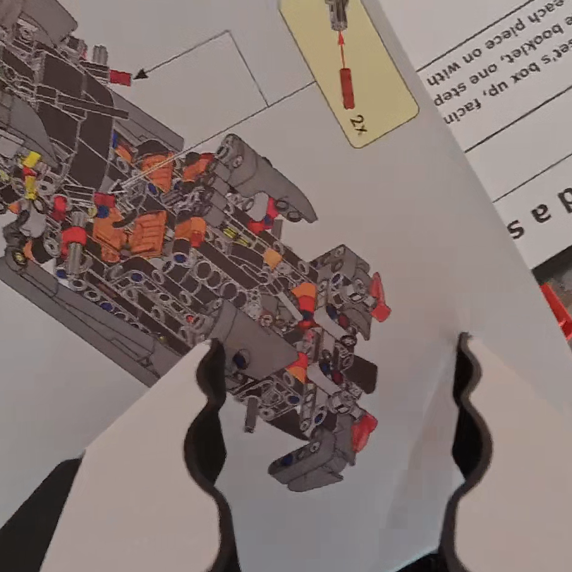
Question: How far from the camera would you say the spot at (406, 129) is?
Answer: 16.3 cm

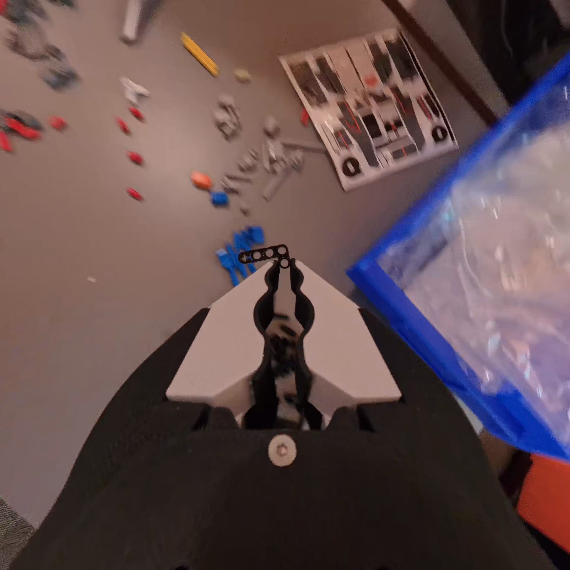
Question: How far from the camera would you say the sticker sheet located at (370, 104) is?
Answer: 26.3 cm

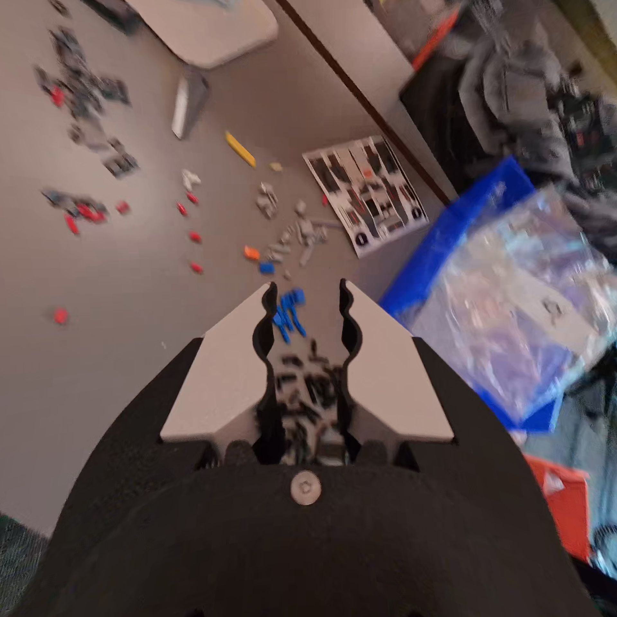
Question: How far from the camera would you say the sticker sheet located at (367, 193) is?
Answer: 36.7 cm

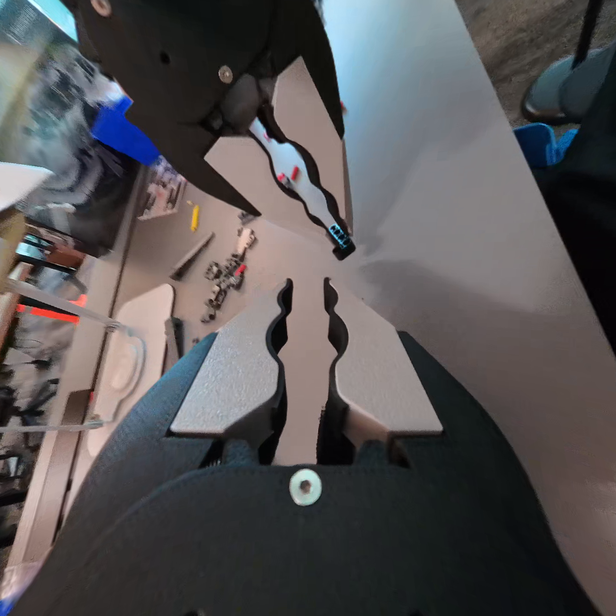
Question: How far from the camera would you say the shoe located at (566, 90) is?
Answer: 28.6 cm

